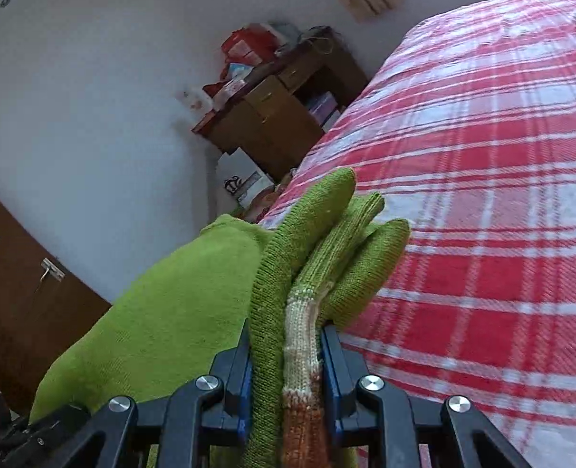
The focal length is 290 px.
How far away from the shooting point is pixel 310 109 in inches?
68.63

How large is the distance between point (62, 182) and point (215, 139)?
101.2 centimetres

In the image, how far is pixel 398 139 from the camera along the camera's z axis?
32.1 cm

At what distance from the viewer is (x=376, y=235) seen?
132 mm

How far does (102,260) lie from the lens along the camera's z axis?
1.466 m

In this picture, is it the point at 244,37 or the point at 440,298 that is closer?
the point at 440,298

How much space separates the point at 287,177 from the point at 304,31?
1384mm

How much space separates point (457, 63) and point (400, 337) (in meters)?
0.463

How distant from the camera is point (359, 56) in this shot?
6.197 feet

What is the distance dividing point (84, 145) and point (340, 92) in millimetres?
1725

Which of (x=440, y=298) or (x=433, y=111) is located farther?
(x=433, y=111)

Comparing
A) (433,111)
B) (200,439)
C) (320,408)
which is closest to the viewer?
(200,439)

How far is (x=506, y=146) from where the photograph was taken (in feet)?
0.640

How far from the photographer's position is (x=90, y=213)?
142.7 centimetres

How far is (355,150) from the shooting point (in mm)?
374

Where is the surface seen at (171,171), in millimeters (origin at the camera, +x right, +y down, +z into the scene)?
(-730, -400, 1719)

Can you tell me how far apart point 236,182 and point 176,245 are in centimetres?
55.2

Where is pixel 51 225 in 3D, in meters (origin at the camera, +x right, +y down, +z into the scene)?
(-1.365, -0.074, 1.281)

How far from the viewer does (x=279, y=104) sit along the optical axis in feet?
4.972

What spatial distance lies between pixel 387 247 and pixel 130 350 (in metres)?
0.146

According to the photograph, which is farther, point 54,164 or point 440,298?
point 54,164

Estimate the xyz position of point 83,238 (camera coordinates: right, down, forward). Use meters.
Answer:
(-1.187, 0.009, 1.400)

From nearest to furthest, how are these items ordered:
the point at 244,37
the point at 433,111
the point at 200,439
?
1. the point at 200,439
2. the point at 433,111
3. the point at 244,37
